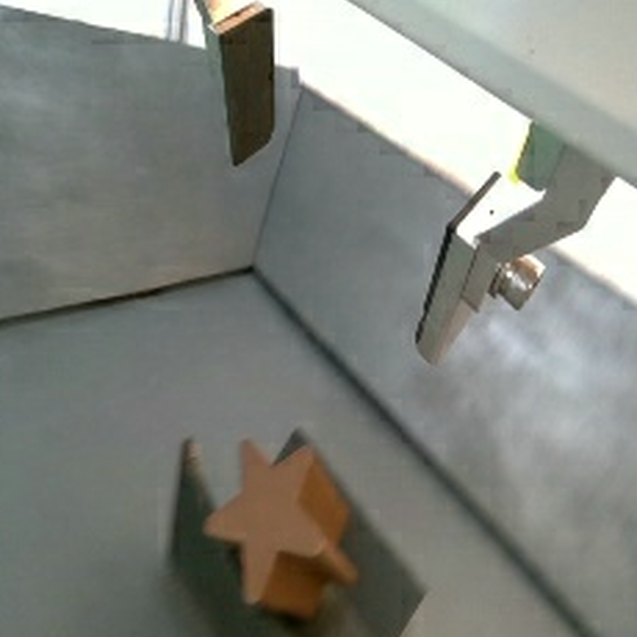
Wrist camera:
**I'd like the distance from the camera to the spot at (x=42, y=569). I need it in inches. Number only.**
9.5

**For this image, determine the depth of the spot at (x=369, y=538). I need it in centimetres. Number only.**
28.4

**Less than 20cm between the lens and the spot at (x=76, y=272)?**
No

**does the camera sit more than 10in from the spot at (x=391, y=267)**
Yes

